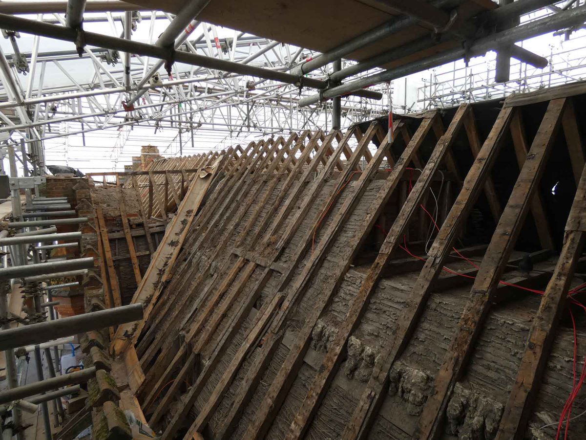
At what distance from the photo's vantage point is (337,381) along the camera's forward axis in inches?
95.3

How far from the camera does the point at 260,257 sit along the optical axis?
4.11 m

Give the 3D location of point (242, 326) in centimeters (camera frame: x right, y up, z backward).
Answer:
(-55, -118, -360)

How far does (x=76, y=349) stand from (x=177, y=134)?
16561mm

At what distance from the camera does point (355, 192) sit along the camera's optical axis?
11.6ft

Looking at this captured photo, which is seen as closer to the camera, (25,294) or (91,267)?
(91,267)

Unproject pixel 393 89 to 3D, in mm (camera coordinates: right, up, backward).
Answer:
(5461, 7074, -17625)

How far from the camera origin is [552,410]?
1602mm

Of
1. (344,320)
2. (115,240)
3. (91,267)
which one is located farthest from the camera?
(115,240)

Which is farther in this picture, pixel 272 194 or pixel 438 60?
pixel 272 194

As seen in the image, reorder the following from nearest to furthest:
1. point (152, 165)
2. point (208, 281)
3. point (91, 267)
point (91, 267) → point (208, 281) → point (152, 165)

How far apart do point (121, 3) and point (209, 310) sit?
352 cm

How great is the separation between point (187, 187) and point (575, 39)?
52.4ft

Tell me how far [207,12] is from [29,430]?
300 inches

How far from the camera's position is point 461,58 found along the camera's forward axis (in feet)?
9.11

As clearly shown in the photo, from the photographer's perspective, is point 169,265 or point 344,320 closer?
point 344,320

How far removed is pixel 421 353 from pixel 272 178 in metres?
3.95

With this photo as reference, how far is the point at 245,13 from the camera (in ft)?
7.48

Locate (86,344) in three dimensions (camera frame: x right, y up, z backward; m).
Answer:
(-1.76, -1.06, -2.77)

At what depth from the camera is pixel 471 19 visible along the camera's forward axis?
2373 mm

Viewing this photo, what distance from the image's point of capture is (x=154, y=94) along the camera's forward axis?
15094mm

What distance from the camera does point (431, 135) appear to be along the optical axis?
144 inches

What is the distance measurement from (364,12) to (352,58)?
2.62 ft
